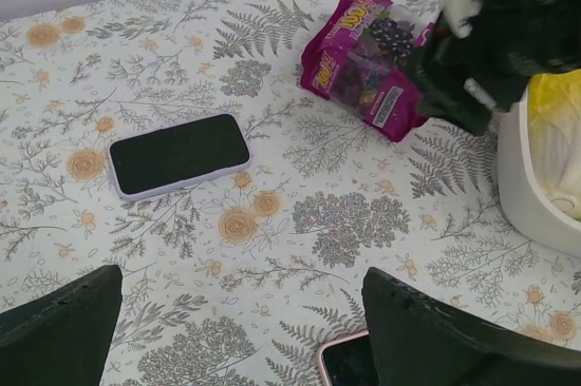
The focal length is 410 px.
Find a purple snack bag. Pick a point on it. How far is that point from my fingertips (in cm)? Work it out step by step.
Where the fingertips would meet: pixel (239, 276), depth ≈ 14.9 cm
Purple snack bag: pixel (354, 60), depth ≈ 44.2 cm
Forward = object depth - fingertip depth = 44.2 - 14.9 = 29.3 cm
Right of the fingertips ≈ 12.0 cm
Down from the fingertips ≈ -19.5 cm
Total distance = √(forward² + right² + down²) = √(29.3² + 12.0² + (-19.5)²) = 37.2 cm
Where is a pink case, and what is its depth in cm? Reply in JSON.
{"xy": [229, 171], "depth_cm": 45.8}
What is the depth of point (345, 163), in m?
0.478
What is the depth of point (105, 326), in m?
0.132
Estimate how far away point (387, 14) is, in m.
0.470
